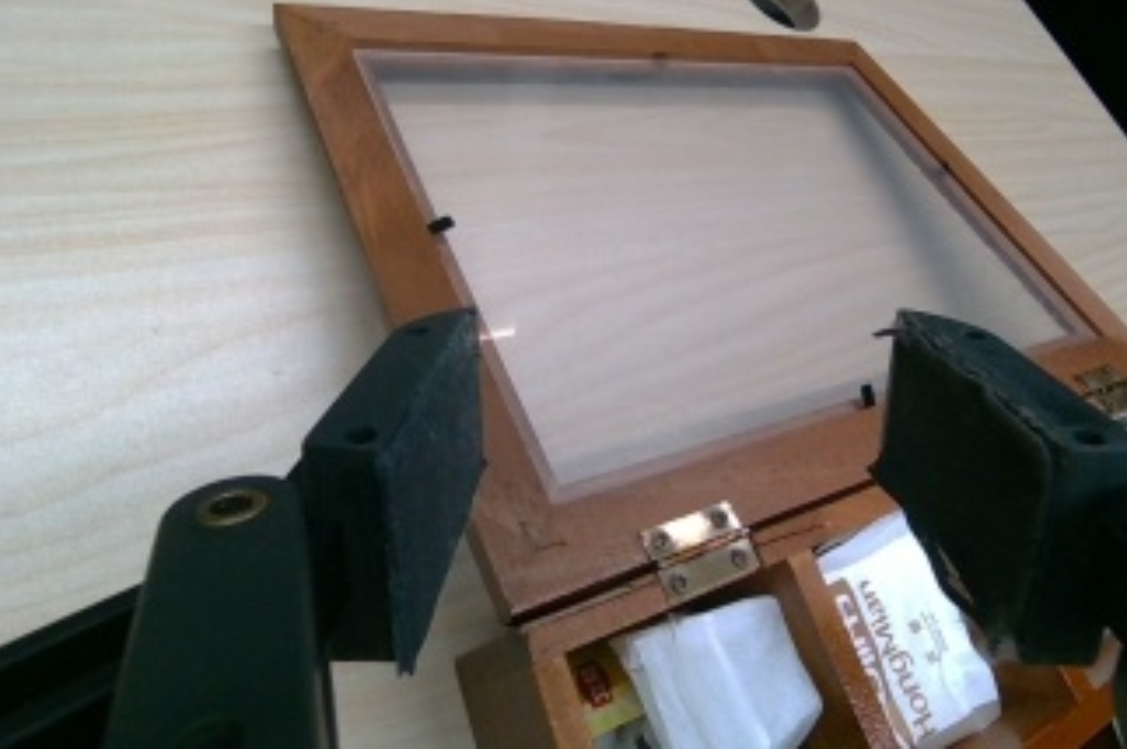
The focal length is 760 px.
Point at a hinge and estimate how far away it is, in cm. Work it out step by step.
Position in the image: (701, 551)
Edges: (686, 516), (716, 587)
Size in pixels = sqrt((716 - 686)**2 + (587 - 516)**2) = 77 px
Real size ~ 1.5 cm
Depth = focal length * real size / size in pixels = 760 * 1.5 / 77 = 14.8 cm
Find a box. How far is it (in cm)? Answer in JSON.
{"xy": [687, 197], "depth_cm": 28.2}
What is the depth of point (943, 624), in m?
0.189
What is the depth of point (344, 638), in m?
0.073
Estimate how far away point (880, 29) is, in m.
0.413
